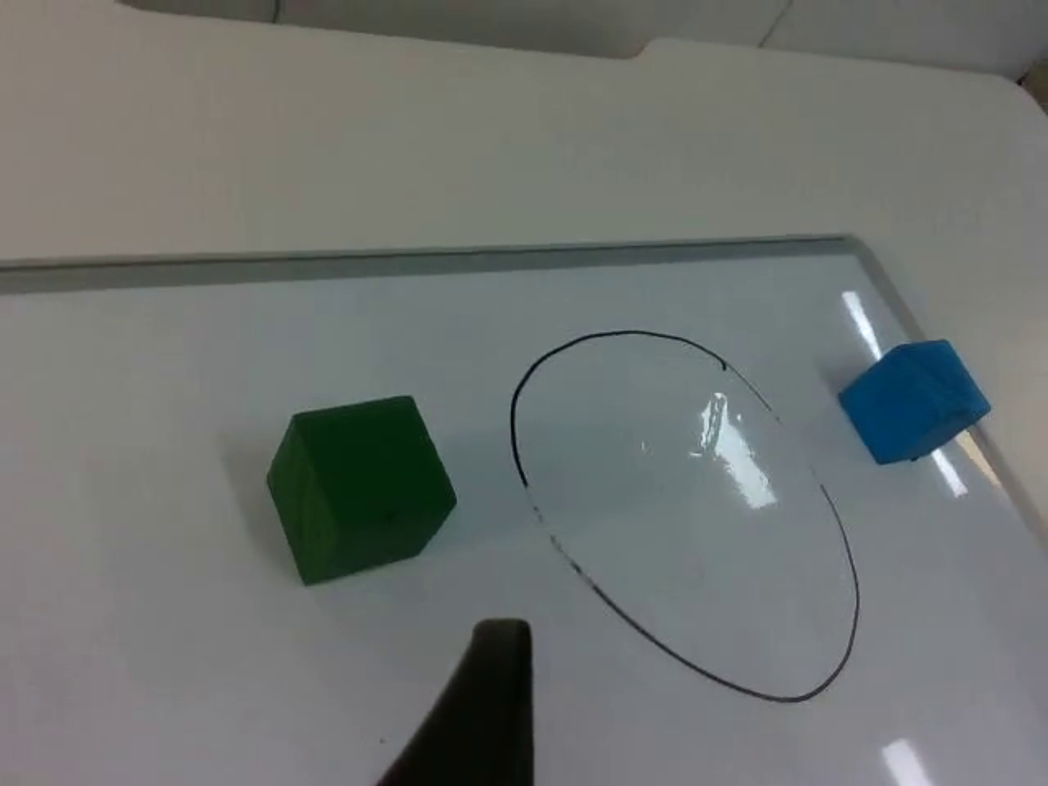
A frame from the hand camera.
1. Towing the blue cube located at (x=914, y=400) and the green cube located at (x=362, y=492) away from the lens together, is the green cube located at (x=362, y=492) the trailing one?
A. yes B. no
A.
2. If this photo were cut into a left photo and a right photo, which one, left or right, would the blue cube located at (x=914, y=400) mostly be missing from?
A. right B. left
B.
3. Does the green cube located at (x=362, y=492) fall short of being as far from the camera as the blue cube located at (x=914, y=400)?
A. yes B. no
A.
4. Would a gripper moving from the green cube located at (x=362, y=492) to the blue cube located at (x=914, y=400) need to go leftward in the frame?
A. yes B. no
B.
